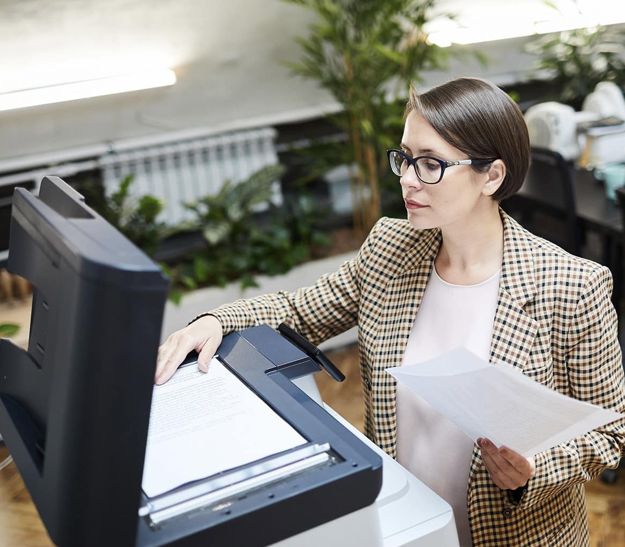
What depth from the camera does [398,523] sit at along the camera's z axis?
0.84m

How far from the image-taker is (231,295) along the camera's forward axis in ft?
11.8

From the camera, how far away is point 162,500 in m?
0.73

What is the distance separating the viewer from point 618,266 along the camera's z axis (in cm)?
288

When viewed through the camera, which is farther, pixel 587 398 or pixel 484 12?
pixel 484 12

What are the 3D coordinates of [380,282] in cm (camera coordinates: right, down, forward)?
(12, 2, 132)

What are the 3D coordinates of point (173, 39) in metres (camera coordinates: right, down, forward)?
(-0.67, -1.14, 3.55)

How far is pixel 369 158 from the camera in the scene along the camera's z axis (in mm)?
3793

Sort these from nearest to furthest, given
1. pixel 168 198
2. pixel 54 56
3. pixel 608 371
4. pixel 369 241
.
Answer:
1. pixel 608 371
2. pixel 369 241
3. pixel 54 56
4. pixel 168 198

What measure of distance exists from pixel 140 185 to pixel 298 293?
2.92m

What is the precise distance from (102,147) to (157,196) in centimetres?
40

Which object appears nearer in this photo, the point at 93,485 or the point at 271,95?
the point at 93,485

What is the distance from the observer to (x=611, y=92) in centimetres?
376

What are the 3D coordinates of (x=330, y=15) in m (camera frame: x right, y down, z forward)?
(0.08, -1.20, 3.39)

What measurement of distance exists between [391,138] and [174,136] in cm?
124

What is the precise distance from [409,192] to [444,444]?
1.40 feet

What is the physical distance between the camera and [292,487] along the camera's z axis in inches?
29.1

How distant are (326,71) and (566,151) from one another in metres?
1.36

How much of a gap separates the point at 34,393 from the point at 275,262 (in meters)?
2.92

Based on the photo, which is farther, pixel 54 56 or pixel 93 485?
pixel 54 56

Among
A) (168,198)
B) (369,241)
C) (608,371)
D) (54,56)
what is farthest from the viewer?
(168,198)

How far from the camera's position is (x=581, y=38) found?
4578 mm

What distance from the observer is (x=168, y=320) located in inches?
136
